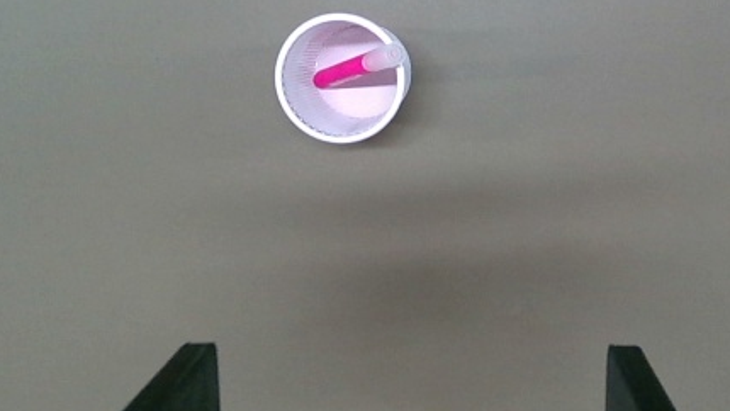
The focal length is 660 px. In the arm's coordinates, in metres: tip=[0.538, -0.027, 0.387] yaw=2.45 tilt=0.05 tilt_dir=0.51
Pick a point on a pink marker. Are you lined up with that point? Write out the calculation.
Pink marker: pixel (386, 58)
Going straight down, the gripper lands at: (453, 121)
Offset right in the picture ≈ -0.049 m
Offset up in the picture ≈ 0.057 m
Picture right, in the arm's axes = (cos(yaw), sin(yaw)) = (cos(2.45), sin(2.45)) = (-0.770, 0.638)
Picture up, in the arm's axes = (-sin(yaw), cos(yaw)) = (-0.638, -0.770)
Move = offset right · picture right + offset up · picture up = -0.049 · (-0.770, 0.638) + 0.057 · (-0.638, -0.770) = (0.001, -0.075) m
Goal = tip + move = (0.538, -0.027) + (0.001, -0.075) = (0.539, -0.102) m
Length of the move = √(0.001² + (-0.075)²) = 0.075 m
Lined up (within 0.02 m)? 0.075 ≥ 0.02, so no
